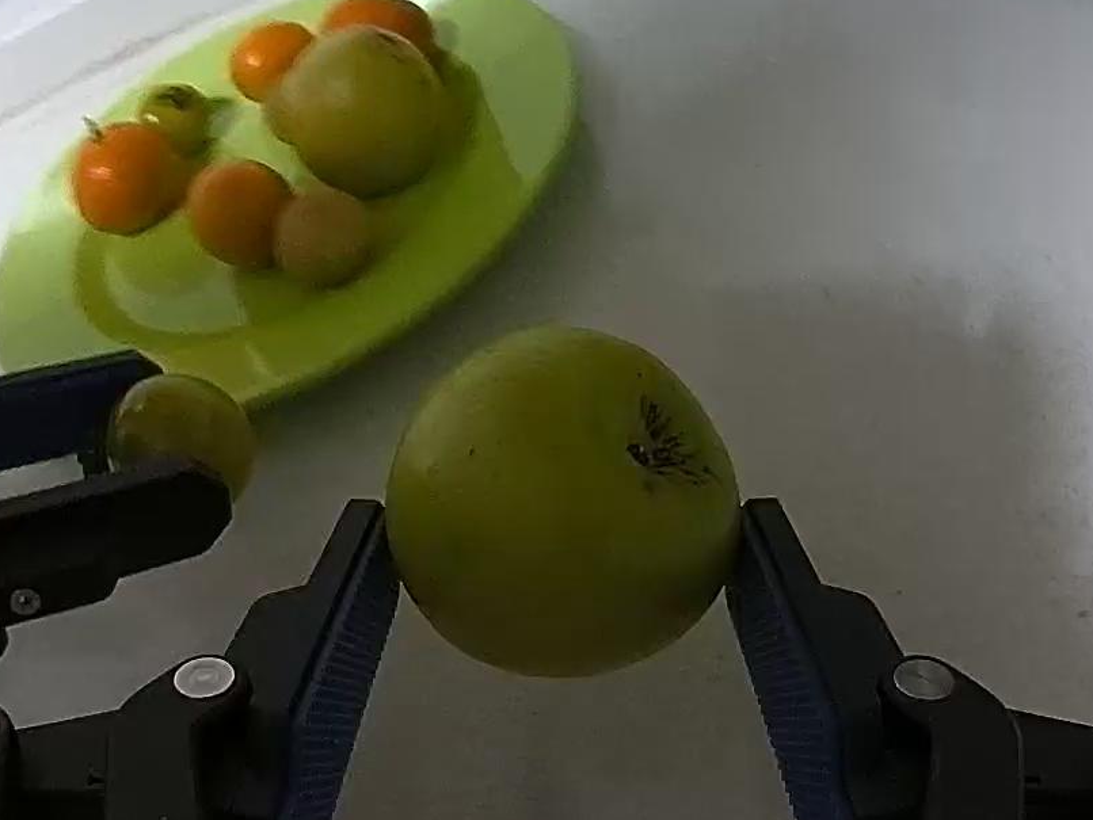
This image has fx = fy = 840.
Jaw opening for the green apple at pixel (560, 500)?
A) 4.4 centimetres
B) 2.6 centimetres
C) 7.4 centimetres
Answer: A
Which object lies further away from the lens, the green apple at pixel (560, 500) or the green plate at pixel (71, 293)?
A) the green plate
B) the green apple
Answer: A
